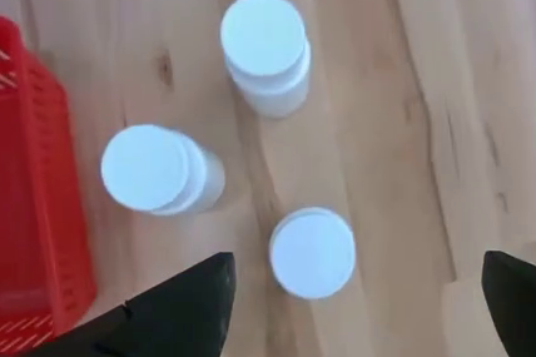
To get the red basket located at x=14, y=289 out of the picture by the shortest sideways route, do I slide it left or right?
Left
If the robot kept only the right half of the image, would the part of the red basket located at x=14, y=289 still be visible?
No
